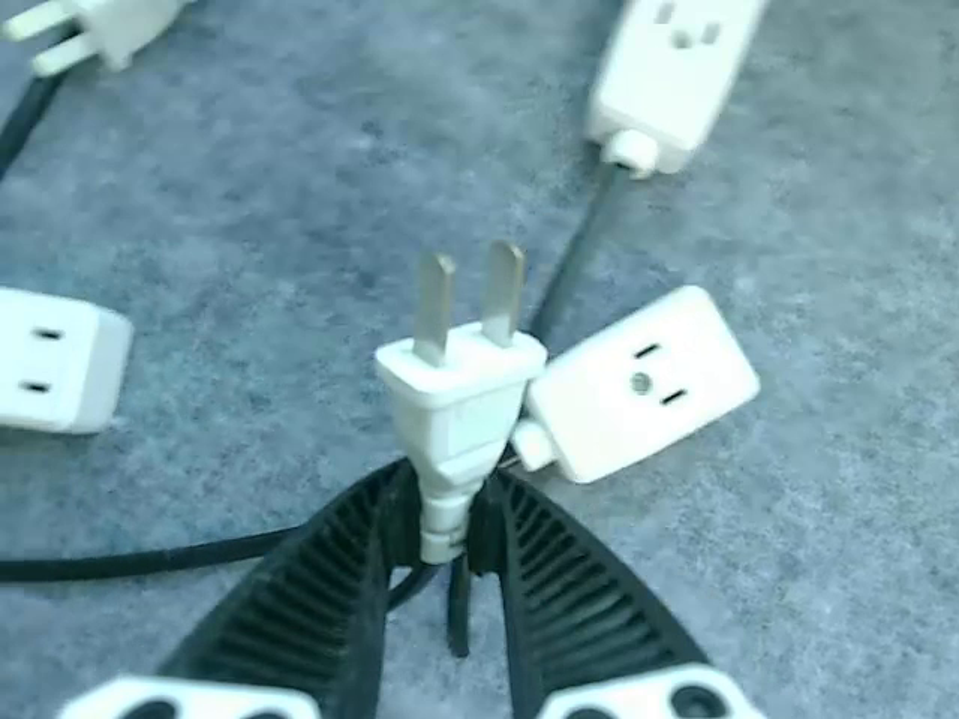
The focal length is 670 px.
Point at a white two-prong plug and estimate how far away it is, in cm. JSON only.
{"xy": [457, 390], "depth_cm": 9.9}
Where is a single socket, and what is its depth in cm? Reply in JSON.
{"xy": [639, 382], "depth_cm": 15.0}
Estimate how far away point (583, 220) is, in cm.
17.1
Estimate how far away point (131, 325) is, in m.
0.162
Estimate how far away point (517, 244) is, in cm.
17.0
